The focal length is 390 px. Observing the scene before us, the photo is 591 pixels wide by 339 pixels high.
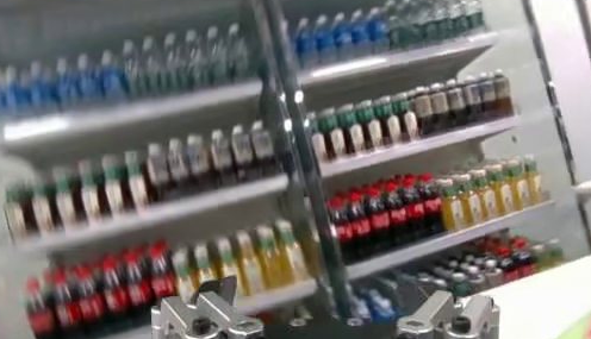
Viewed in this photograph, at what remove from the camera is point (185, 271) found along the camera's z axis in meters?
1.24

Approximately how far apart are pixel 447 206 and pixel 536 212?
13.97 inches

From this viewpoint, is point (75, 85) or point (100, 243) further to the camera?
point (100, 243)

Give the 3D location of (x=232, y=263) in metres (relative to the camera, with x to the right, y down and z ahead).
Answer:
(-0.205, 0.308, 1.274)

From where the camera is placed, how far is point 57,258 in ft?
4.77

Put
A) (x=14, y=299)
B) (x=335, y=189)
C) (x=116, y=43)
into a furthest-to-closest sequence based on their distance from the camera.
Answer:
(x=335, y=189) > (x=116, y=43) > (x=14, y=299)

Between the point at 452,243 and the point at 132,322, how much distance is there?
1.10 meters

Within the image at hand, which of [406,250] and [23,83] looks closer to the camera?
[23,83]

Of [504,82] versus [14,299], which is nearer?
[14,299]

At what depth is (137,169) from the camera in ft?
4.17

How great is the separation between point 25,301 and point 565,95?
2734mm

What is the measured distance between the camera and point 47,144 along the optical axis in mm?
1220

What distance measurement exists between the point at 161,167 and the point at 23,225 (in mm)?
445

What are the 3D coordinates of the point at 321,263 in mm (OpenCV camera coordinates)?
(81, 298, 1232)

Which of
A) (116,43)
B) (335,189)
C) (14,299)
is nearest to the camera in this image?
(14,299)

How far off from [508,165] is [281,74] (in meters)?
0.94

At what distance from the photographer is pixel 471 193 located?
145.7cm

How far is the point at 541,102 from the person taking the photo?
1.48 metres

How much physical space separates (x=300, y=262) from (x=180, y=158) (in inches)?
20.68

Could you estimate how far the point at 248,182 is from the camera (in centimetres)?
135.2

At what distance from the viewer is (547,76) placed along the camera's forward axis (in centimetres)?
145.1

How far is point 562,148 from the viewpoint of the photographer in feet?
4.72

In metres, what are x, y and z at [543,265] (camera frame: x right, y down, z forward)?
(0.937, 0.364, 1.458)
